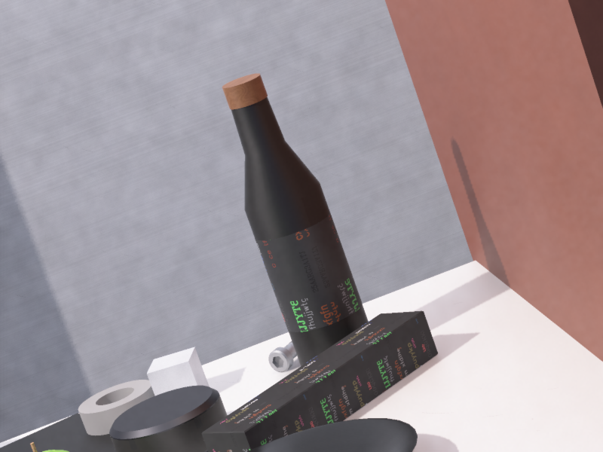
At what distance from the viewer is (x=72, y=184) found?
408.3 centimetres

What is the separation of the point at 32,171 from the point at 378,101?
603 mm

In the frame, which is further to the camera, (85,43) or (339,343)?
(85,43)

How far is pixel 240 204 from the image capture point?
163.16 inches

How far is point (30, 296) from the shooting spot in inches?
161.46

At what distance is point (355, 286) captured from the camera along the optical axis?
183.3 cm

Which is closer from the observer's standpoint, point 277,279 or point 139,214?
point 277,279

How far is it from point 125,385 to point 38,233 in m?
2.186

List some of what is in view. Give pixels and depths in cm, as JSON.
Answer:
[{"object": "can", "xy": [169, 421], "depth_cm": 173.3}]

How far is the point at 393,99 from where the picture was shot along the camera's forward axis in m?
4.165

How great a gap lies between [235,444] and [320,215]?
222 mm

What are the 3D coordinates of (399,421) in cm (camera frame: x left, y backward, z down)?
(-6.4, -160.4, 12.9)

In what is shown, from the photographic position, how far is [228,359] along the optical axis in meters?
1.968

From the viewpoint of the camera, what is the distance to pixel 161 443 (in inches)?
68.18

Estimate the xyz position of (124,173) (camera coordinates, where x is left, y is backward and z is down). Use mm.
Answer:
(298, -4097, -88)

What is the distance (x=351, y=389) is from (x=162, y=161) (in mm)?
2407

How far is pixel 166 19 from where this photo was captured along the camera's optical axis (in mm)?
4067

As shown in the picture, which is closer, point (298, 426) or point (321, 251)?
point (298, 426)
